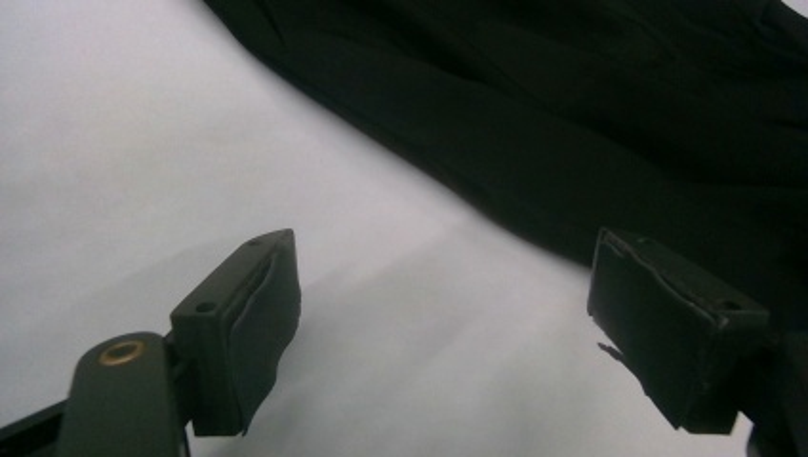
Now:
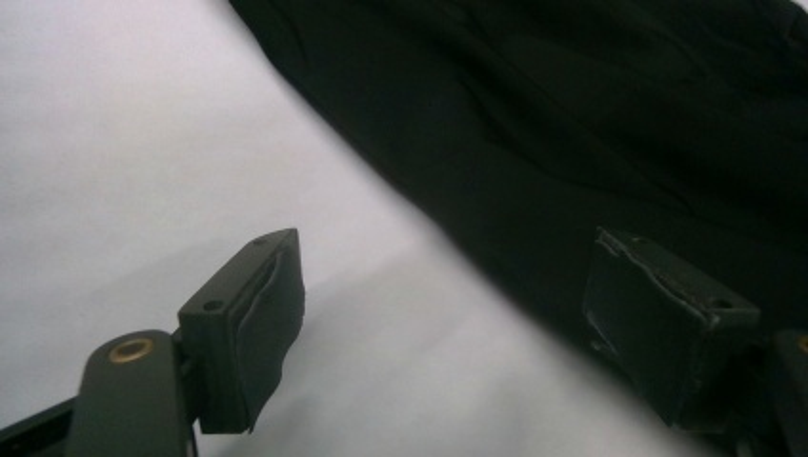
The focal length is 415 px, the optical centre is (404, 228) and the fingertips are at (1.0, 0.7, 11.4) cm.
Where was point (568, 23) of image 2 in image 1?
[542, 13]
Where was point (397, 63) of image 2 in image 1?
[373, 55]
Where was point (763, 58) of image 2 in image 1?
[733, 46]
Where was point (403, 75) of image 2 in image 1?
[379, 66]
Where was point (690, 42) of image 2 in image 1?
[662, 31]
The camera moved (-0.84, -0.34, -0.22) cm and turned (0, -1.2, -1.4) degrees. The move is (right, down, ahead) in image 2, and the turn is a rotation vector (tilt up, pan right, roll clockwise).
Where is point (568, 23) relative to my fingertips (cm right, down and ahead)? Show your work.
In image 1: (542, 13)
Lens distortion: small, but there's too little parallax to triangulate reliably
Depth by eye ≈ 20.3 cm
Right of the camera = (x - centre x) * depth / focal length = (568 - 404) * 20.3 / 415 = 8.0 cm
Down from the camera = (y - centre y) * depth / focal length = (23 - 228) * 20.3 / 415 = -10.0 cm
From the fingertips = (right, down, depth) - fingertips = (8.0, -10.0, 20.3) - (1.0, 0.7, 11.4) = (7.0, -10.7, 8.9) cm
If I closed now, would that point be between the fingertips? no
